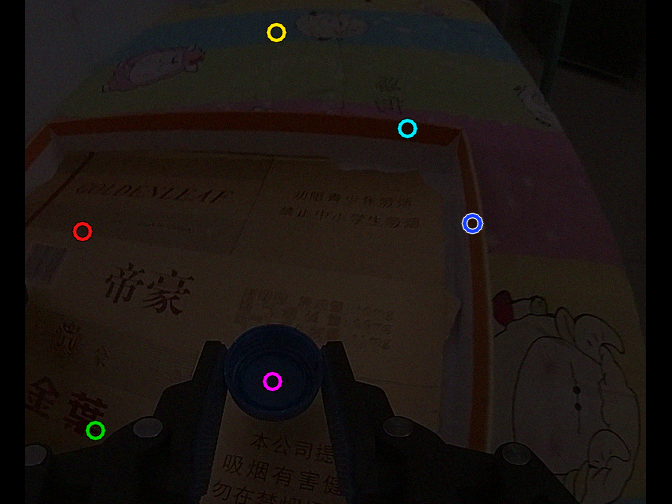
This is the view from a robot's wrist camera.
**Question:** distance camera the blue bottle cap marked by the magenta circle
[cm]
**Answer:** 11.6 centimetres

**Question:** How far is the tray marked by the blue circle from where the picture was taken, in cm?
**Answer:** 17.2 centimetres

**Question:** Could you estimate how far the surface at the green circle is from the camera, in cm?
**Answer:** 13.2 centimetres

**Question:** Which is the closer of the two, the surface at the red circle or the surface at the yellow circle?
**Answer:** The surface at the red circle

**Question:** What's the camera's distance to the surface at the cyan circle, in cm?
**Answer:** 21.2 centimetres

